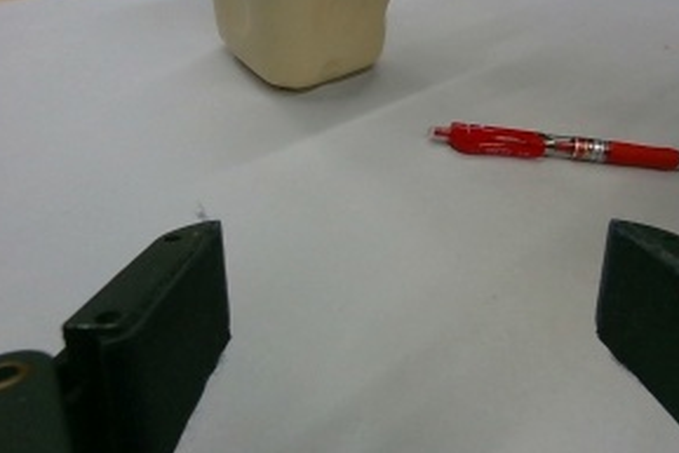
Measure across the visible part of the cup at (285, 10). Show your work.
Real size: about 9.8 cm
Edge pixels: (214, 10), (386, 10)
Apparent size = 386 - 214 = 172 px
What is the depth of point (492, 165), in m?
0.267
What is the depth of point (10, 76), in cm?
27.9
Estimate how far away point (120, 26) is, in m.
0.331
